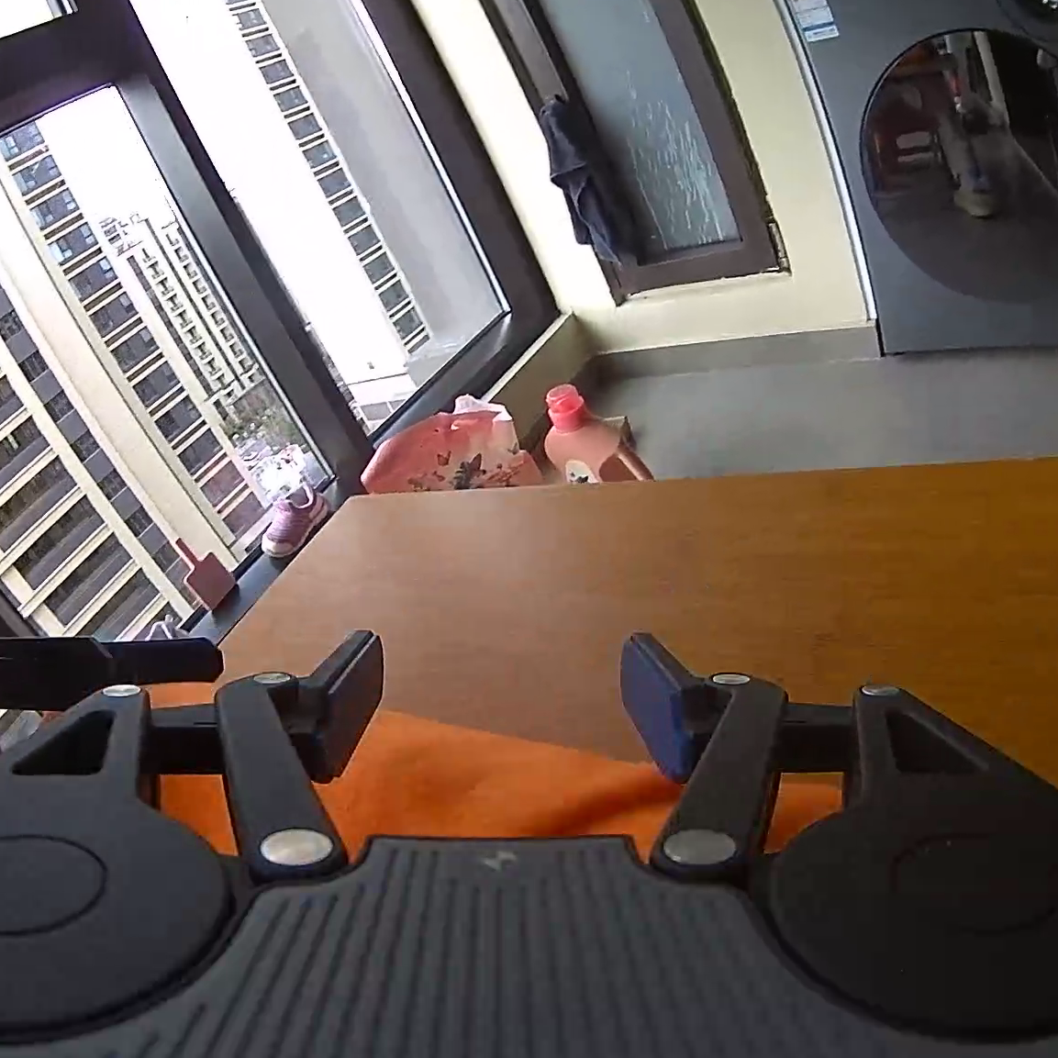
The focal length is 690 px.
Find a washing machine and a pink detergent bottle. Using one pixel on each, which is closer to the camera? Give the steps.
Washing machine: at (946, 24), depth ≈ 78.1 cm
Pink detergent bottle: at (584, 447), depth ≈ 108.7 cm
Compare the depths: 78.1 < 108.7
Closer to the camera: washing machine
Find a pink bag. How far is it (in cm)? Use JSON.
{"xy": [467, 447], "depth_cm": 110.9}
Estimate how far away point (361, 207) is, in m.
1.718
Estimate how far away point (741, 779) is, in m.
0.067
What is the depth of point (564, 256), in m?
1.645
